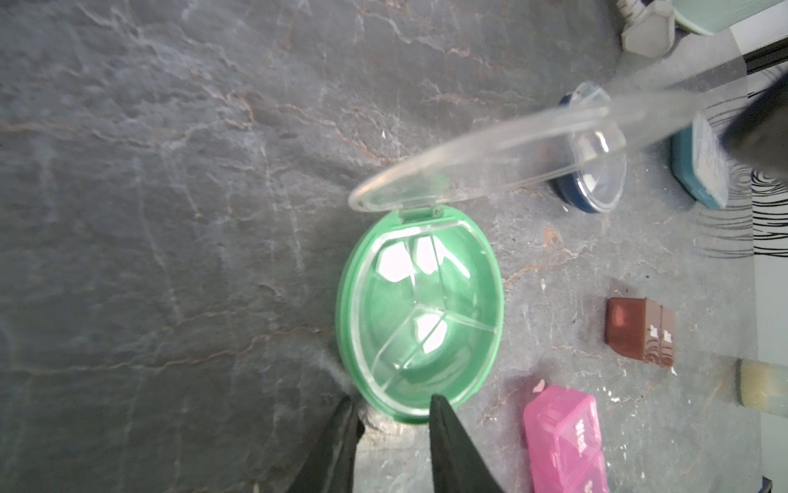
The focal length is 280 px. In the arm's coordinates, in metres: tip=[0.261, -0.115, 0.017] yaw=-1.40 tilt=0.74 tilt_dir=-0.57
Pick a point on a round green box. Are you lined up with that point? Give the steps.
Round green box: at (420, 316)
Going straight down, the gripper lands at: (391, 404)
Error right in the image ≈ 0.016 m
Error up in the image ≈ 0.026 m
Image right, in the arm's axes = (cos(yaw), sin(yaw)) = (cos(-1.40), sin(-1.40)) = (0.170, -0.985)
Image up, in the arm's axes = (-sin(yaw), cos(yaw)) = (0.985, 0.170)
Move = error right × image right + error up × image up = 0.016 × (0.170, -0.985) + 0.026 × (0.985, 0.170) = (0.028, -0.011) m
Target = tip + move = (0.261, -0.115) + (0.028, -0.011) = (0.289, -0.126) m
Distance to move = √(0.028² + (-0.011)²) = 0.030 m
Lined up (within 0.02 m)? 0.030 ≥ 0.02, so no
